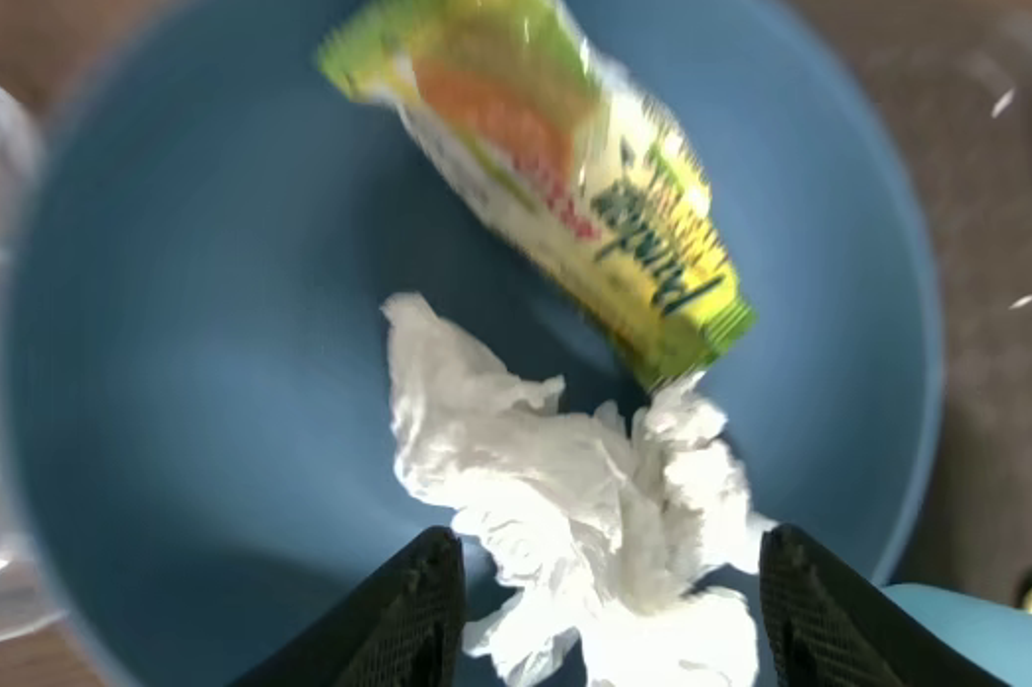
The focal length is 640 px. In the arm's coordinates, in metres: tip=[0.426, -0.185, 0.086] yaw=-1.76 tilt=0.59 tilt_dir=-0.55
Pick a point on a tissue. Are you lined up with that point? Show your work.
Tissue: pixel (604, 510)
Spot straight below the gripper: (546, 500)
Gap right in the picture ≈ 0.014 m
Gap up in the picture ≈ -0.002 m
Picture right, in the arm's axes = (cos(yaw), sin(yaw)) = (cos(-1.76), sin(-1.76)) = (-0.188, -0.982)
Picture up, in the arm's axes = (-sin(yaw), cos(yaw)) = (0.982, -0.188)
Move = gap right · picture right + gap up · picture up = 0.014 · (-0.188, -0.982) + (-0.002) · (0.982, -0.188) = (-0.005, -0.013) m
Target = tip + move = (0.426, -0.185) + (-0.005, -0.013) = (0.421, -0.198) m
Length of the move = √((-0.005)² + (-0.013)²) = 0.014 m
Lined up (within 0.02 m)? 0.014 < 0.02, so yes
